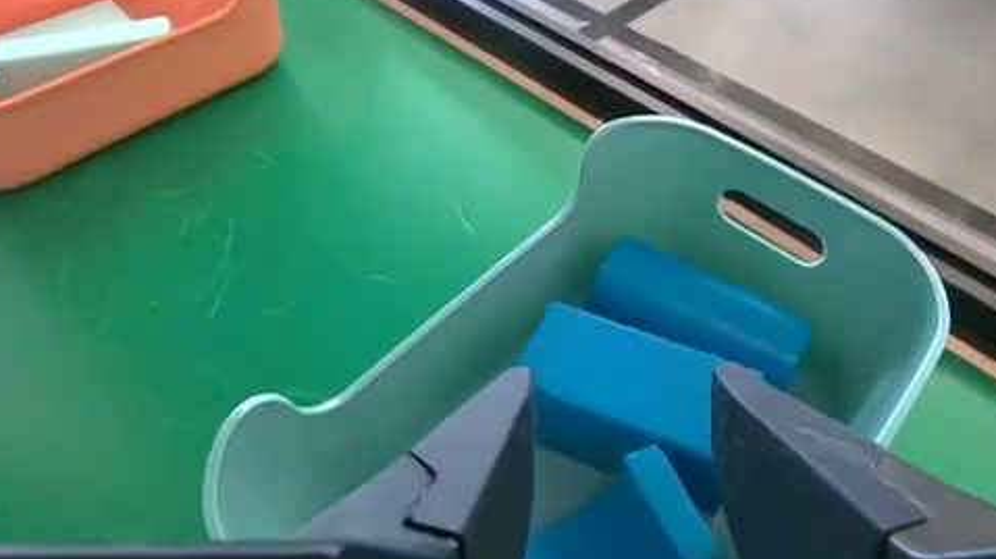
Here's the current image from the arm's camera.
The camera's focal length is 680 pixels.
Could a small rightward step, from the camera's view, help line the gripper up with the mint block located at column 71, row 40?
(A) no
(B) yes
(A)
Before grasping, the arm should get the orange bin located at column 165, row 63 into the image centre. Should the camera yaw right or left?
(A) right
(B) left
(B)
